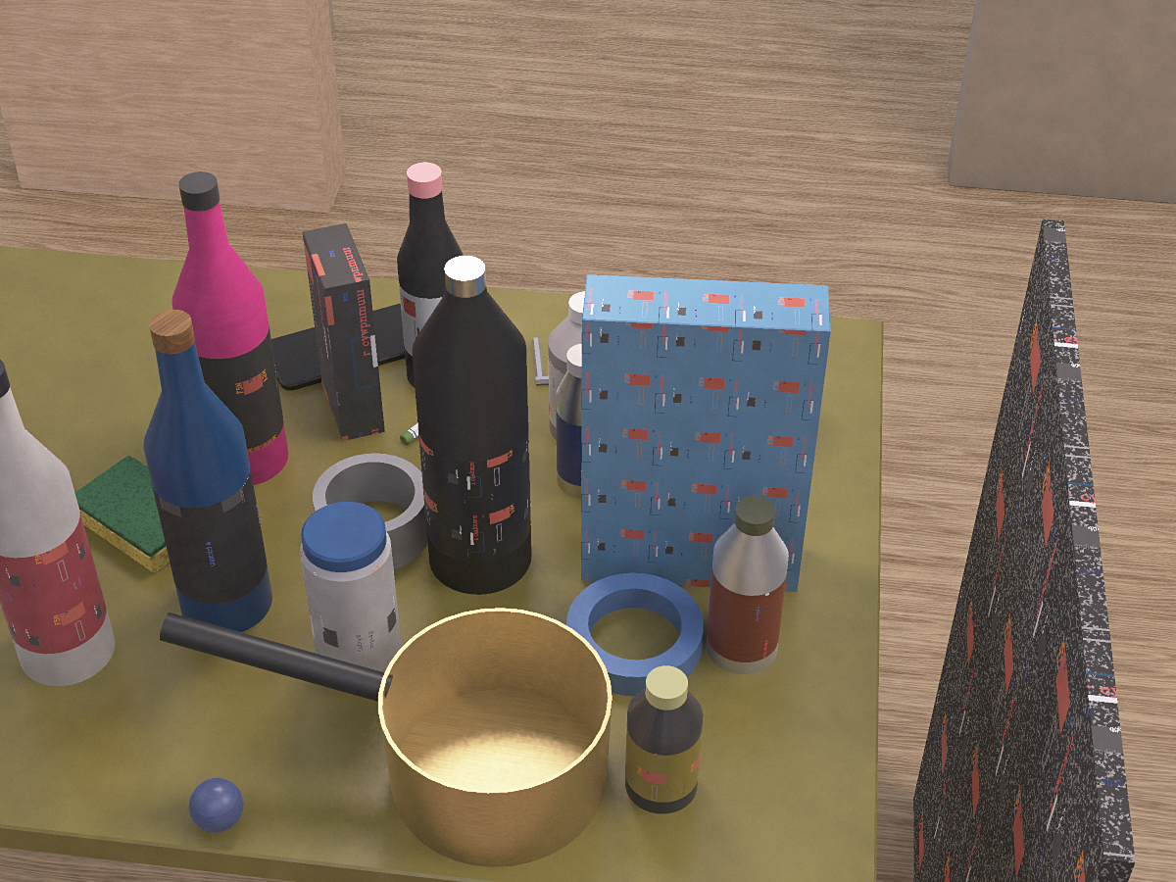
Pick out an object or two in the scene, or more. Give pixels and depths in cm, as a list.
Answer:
- box (344, 330): 153.5 cm

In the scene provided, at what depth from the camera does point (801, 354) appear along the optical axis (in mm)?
1309

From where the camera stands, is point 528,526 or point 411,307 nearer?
point 528,526

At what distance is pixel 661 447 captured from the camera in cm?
138.3

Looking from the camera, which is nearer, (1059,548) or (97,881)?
(1059,548)

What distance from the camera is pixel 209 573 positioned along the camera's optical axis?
1398 mm

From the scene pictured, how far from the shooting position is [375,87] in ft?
11.56

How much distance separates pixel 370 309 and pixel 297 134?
1.66 m

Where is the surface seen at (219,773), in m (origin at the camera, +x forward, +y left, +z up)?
(1.350, 0.282, -0.254)

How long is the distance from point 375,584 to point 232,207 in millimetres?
2027

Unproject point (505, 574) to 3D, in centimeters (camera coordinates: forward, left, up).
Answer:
(147.7, 6.9, -11.2)

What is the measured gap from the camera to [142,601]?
1477mm

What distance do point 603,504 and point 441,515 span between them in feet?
0.43

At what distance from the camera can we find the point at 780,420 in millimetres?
1356

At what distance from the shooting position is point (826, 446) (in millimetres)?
1619

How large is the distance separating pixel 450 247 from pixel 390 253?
5.181 feet

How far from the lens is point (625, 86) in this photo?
11.581ft

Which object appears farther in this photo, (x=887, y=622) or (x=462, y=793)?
(x=887, y=622)
